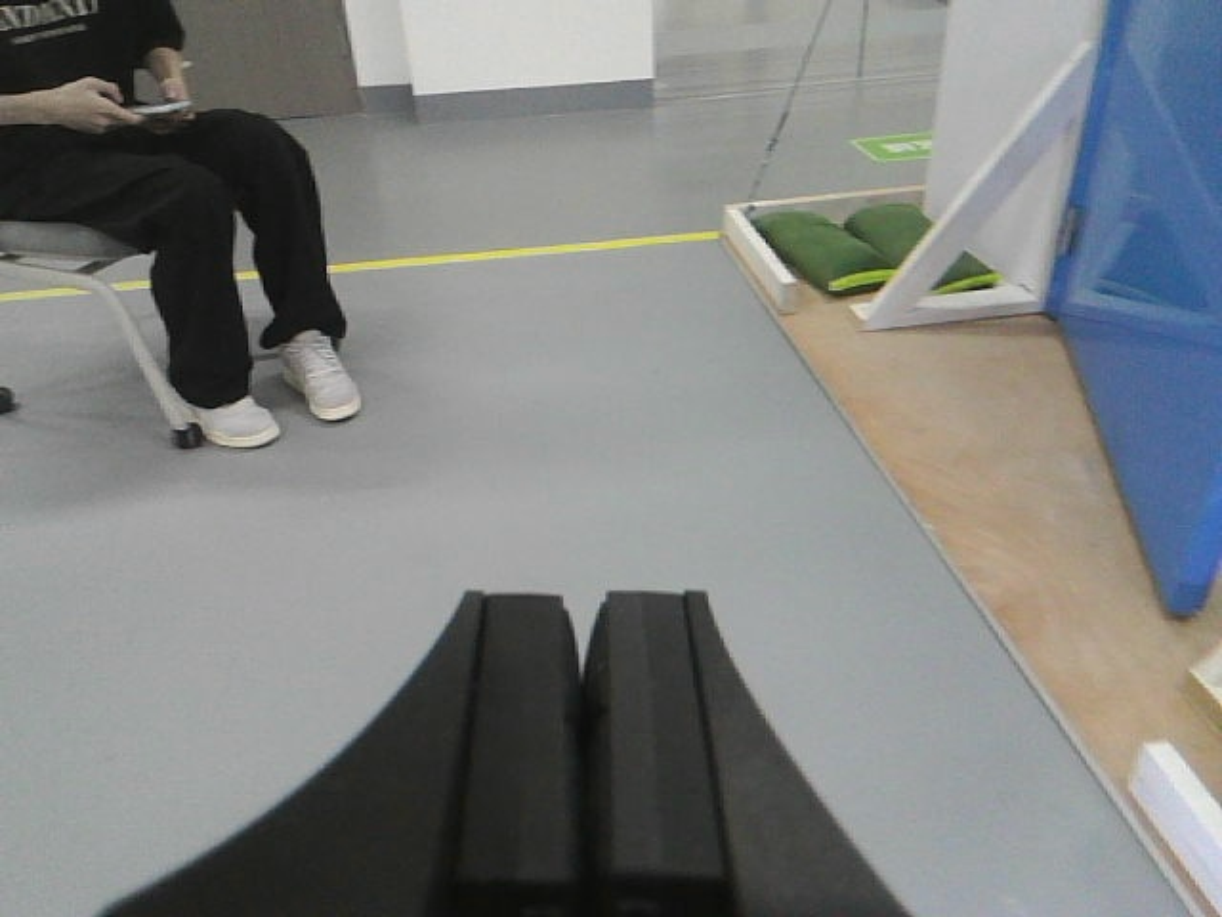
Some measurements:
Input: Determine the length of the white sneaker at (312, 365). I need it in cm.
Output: 20.1 cm
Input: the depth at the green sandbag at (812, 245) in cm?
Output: 230.8 cm
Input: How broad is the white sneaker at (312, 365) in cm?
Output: 9.9 cm
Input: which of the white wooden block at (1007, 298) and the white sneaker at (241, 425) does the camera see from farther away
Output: the white wooden block
